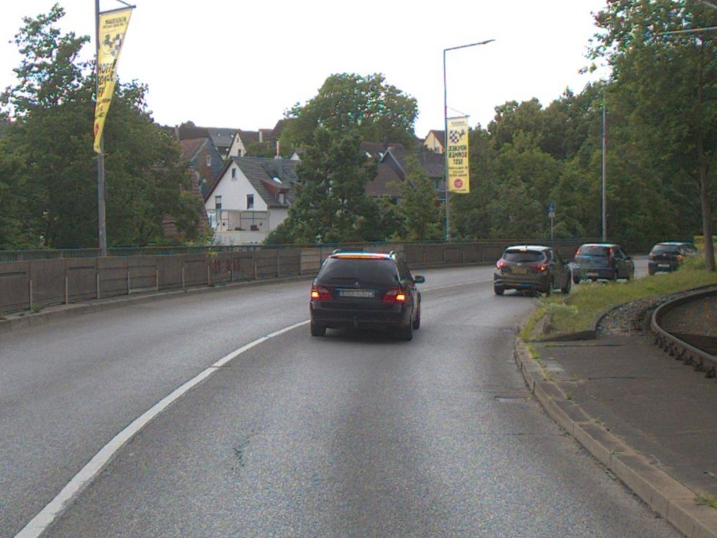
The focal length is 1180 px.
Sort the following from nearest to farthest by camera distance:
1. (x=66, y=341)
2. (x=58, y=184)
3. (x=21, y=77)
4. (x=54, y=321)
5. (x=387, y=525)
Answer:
(x=387, y=525)
(x=66, y=341)
(x=54, y=321)
(x=58, y=184)
(x=21, y=77)

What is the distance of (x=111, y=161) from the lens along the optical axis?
38.0 meters

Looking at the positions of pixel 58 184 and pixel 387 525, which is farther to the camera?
pixel 58 184

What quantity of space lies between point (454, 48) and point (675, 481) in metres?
53.4

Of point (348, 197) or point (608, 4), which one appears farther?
point (348, 197)

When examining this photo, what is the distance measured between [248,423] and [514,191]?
2742 inches

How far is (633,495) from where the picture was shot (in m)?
7.87

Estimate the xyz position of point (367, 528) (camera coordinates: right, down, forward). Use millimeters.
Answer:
(44, 1386, 6670)

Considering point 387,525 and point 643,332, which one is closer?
point 387,525

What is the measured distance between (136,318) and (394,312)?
6074 mm

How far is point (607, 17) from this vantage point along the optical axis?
47784 millimetres

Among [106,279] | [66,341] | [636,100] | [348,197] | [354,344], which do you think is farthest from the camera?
[348,197]

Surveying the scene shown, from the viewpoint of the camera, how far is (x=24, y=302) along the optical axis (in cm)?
2151

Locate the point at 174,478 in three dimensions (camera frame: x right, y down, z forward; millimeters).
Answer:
(-1228, 1336, 7854)

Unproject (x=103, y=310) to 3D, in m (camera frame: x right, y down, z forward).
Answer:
(-5.42, 0.85, 24.86)

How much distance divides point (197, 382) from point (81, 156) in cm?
2440

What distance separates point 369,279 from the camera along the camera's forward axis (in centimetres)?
1970

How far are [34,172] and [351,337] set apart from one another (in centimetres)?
1878

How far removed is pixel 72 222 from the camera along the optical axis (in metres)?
40.9

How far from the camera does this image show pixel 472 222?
7765cm

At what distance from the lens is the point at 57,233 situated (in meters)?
37.7

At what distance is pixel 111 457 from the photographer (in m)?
8.61

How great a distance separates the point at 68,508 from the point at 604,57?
1693 inches
